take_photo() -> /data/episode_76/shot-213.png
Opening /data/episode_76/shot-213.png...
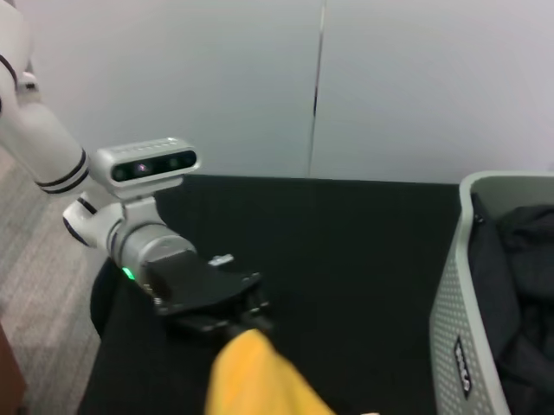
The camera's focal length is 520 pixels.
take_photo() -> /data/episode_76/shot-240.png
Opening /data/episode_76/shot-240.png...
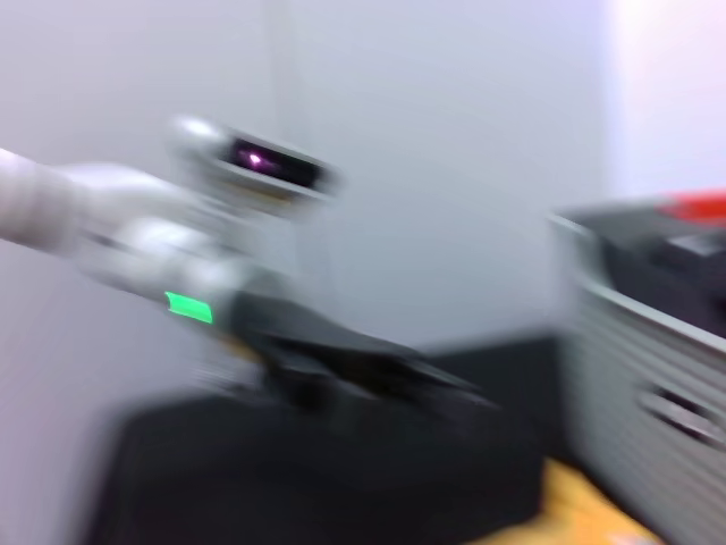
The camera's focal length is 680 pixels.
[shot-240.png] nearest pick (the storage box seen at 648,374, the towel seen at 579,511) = the storage box
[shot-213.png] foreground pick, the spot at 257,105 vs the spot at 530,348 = the spot at 530,348
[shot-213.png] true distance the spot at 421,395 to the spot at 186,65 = 20.0 inches
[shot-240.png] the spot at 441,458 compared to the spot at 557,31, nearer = the spot at 441,458
